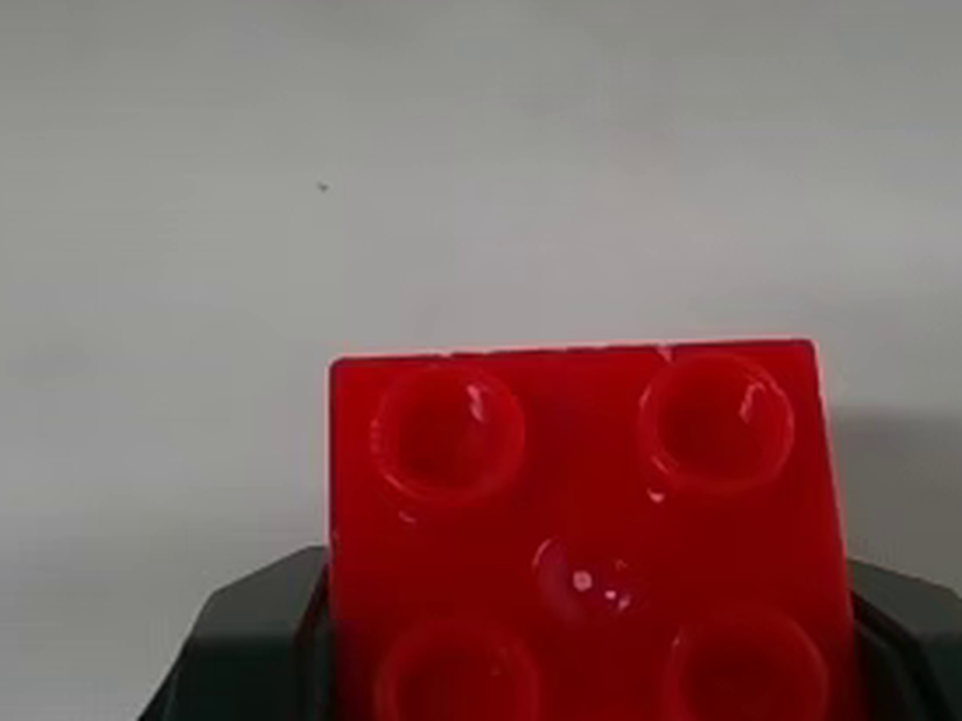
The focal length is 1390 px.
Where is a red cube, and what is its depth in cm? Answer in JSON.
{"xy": [589, 589], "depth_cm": 8.0}
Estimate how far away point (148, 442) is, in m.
0.12
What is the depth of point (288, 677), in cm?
7.3
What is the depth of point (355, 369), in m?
0.09
